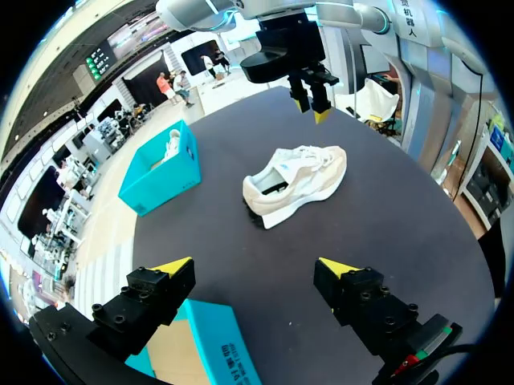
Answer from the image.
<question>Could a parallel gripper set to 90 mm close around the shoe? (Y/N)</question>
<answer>N</answer>
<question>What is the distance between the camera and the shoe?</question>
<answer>326 mm</answer>
